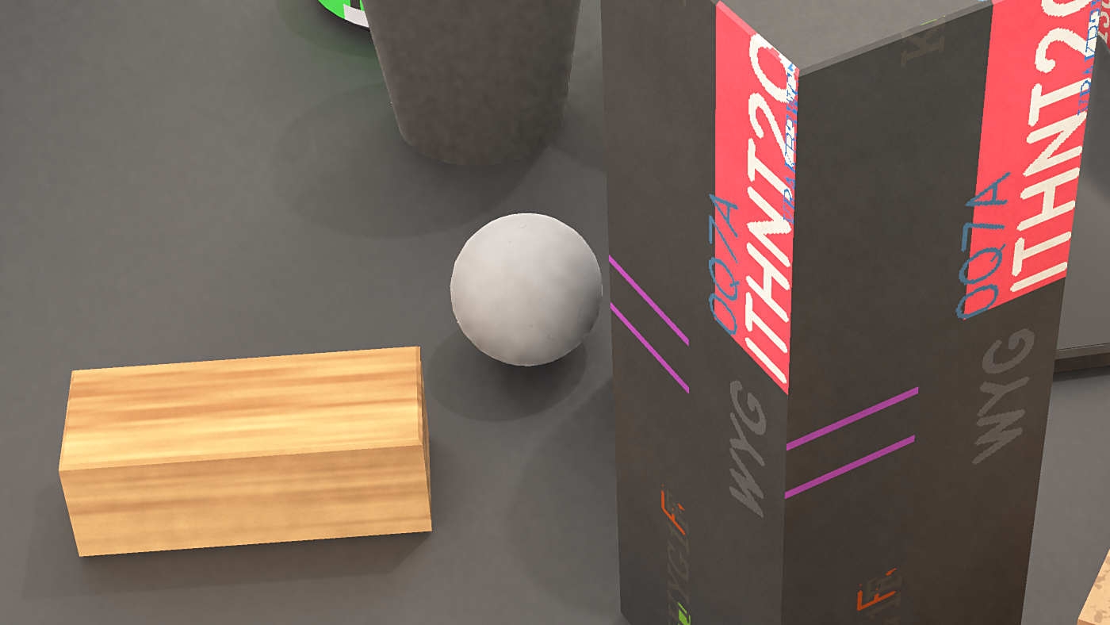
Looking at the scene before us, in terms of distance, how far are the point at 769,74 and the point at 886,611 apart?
6.10 inches

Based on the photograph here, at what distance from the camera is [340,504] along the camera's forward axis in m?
0.625

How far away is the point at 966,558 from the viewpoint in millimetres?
542

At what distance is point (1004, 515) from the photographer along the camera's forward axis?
540mm

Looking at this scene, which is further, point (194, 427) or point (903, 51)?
point (194, 427)

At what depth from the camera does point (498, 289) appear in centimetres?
65.5

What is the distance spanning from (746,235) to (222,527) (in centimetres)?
21.5

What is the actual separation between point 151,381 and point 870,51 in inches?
10.53

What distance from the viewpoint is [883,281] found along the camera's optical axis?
0.471 metres

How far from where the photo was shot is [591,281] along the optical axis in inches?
26.13

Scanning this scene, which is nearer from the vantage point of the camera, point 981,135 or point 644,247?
point 981,135

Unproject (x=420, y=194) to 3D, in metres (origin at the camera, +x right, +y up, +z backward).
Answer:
(-0.042, 0.037, -0.745)

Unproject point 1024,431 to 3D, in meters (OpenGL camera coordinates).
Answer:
(0.103, -0.026, -0.525)

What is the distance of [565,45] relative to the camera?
739mm

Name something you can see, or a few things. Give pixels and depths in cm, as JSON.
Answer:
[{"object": "ball", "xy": [526, 289], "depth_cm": 65.3}]

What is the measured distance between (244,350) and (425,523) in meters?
0.094

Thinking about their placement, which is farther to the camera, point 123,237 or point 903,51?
point 123,237

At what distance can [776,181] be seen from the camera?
0.447 m
